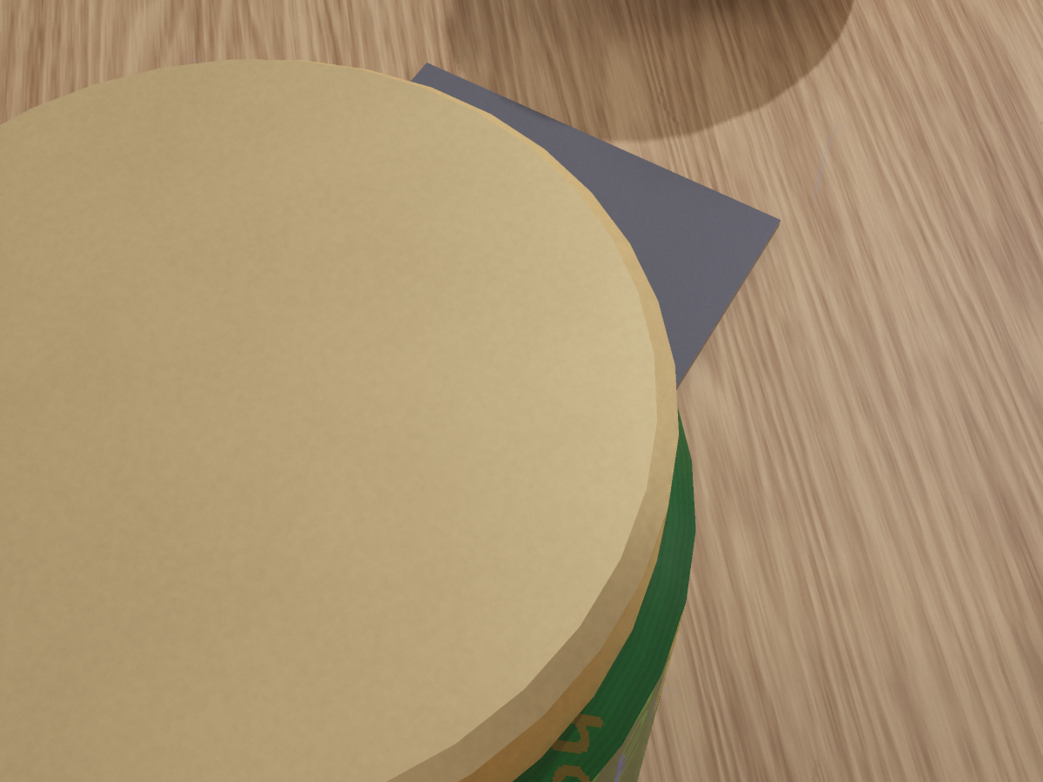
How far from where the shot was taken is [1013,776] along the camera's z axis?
220 millimetres

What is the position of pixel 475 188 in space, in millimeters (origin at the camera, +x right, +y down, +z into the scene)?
(-4, -19, 127)

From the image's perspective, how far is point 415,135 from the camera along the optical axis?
0.131 meters

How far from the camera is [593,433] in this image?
0.114m

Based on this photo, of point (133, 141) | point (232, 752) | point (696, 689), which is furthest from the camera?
point (696, 689)

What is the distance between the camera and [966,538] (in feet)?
0.792

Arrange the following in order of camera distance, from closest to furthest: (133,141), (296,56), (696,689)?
(133,141) < (696,689) < (296,56)

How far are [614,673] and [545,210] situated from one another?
0.042m

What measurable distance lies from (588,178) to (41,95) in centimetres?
12.0

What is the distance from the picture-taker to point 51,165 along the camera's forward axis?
0.129 m

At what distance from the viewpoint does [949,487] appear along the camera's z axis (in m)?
0.246

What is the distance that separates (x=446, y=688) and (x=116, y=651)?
0.083 feet

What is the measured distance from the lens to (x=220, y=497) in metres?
0.111

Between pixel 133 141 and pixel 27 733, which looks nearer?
pixel 27 733

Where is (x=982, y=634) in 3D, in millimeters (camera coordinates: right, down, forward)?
(78, 41, 232)

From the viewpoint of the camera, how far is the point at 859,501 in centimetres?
24.5

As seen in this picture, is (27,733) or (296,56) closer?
(27,733)

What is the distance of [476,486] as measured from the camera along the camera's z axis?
0.111 metres

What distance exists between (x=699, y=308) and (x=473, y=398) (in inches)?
6.06

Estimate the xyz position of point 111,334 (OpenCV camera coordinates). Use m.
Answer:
(-0.035, -0.005, 0.119)

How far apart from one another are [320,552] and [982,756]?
15.2 cm

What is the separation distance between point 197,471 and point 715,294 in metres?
0.168
